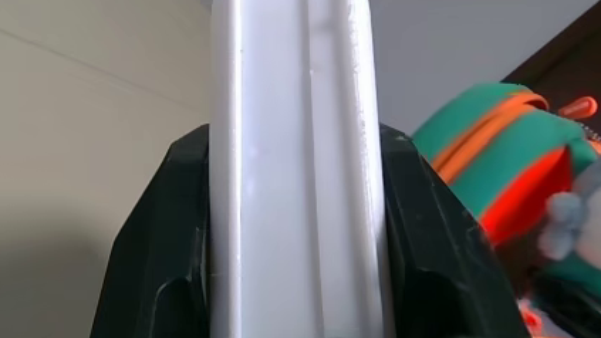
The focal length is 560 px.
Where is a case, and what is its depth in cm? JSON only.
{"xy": [289, 63], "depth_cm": 9.6}
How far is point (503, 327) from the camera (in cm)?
6.7
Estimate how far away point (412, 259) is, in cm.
7.8
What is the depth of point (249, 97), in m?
0.094
